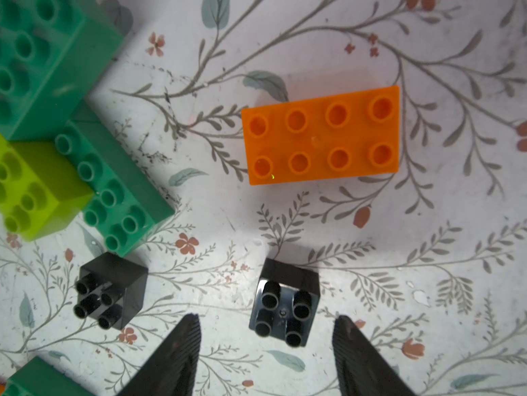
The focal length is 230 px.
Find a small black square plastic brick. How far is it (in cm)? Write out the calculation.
Location: (288, 295)
Edges: (255, 295), (315, 312)
Apparent size = sqrt((315 - 255)^2 + (312 - 295)^2) = 62 px
Real size: about 3.1 cm
Distance = focal length * real size / apparent size = 230 * 3.1 / 62 = 11.5 cm
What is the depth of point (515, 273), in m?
0.116
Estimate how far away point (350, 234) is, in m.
0.125
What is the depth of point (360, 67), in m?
0.105
